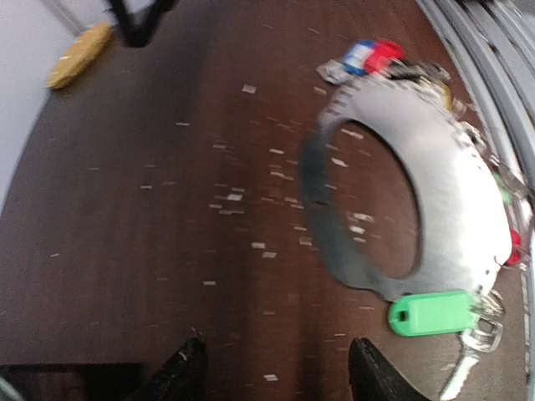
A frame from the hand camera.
[request] What move in the plane perpendicular to the gripper's axis makes the tool tip face the key located at (471, 358) head-on? Use a full sentence.
[reply] Depth aside, aligning with the key located at (471, 358) needs a move of 10.3 cm right and 3.2 cm down.
[request] L/R offset to the red tag located at (387, 50) from the tips? Use a full sentence.
[reply] Compared with the fingertips, the red tag located at (387, 50) sits off to the side by 8.6 cm right.
[request] how far till the fingertips are even with the red tag located at (387, 50)
Use a full sentence.
[reply] Counting only the direction the gripper points, the red tag located at (387, 50) is ahead of the jaw tips by 16.3 cm.
[request] Looking at this photo, what's the depth of the key located at (471, 358)? Use a full sentence.
[reply] From the viewpoint of this photo, the key located at (471, 358) is 11.0 cm away.
